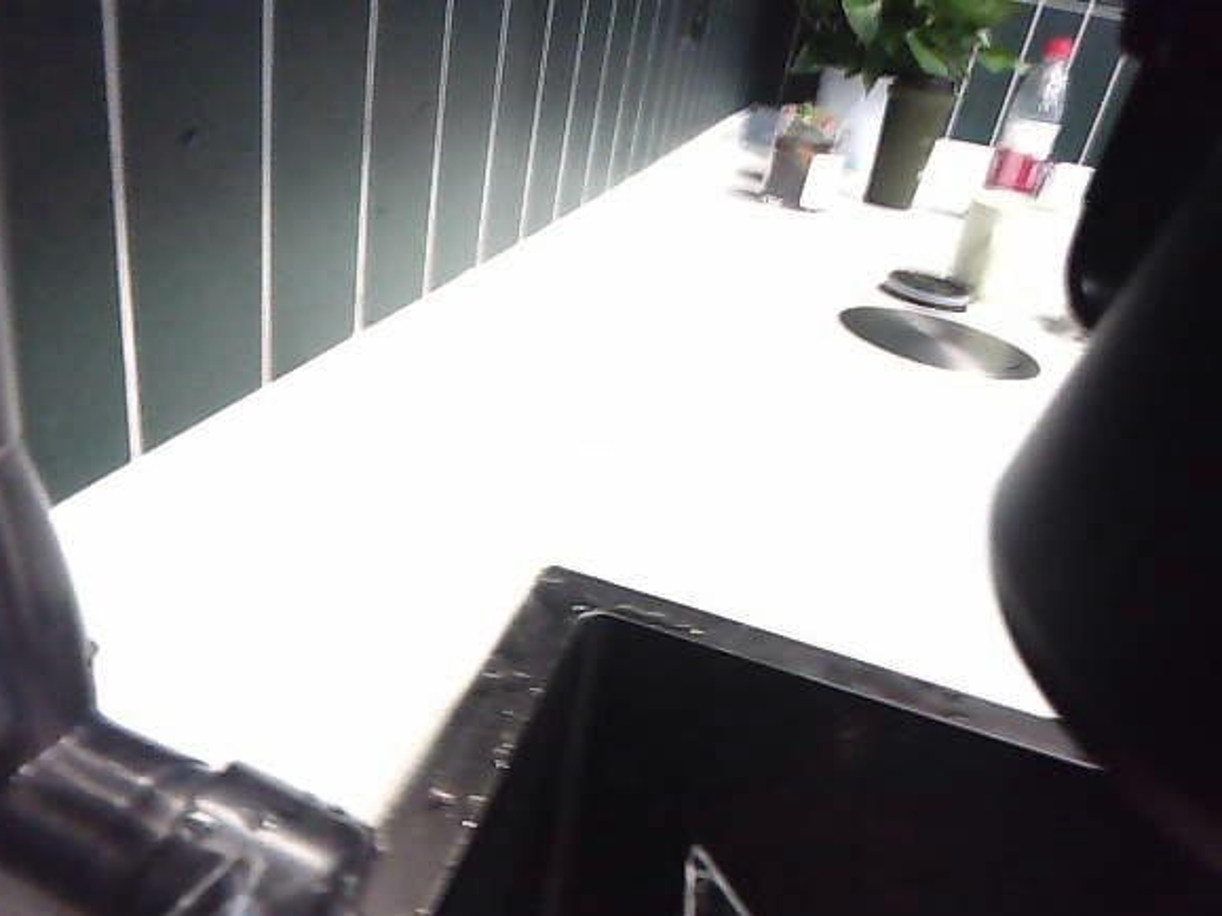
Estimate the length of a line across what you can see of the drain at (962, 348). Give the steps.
Physical size ≈ 15.9 cm
Opposite edges: (840, 318), (1039, 367)
Size in the image = sqrt((1039 - 840)^2 + (367 - 318)^2) = 205 px
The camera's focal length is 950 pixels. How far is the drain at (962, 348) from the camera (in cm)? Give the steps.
Depth = focal length * physical size / size in the image = 950 * 15.9 / 205 = 73.7 cm
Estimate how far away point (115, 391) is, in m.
0.31
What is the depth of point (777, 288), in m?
0.87
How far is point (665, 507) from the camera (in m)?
0.47
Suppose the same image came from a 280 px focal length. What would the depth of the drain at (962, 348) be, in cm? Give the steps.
Depth = focal length * physical size / size in the image = 280 * 15.9 / 205 = 21.7 cm
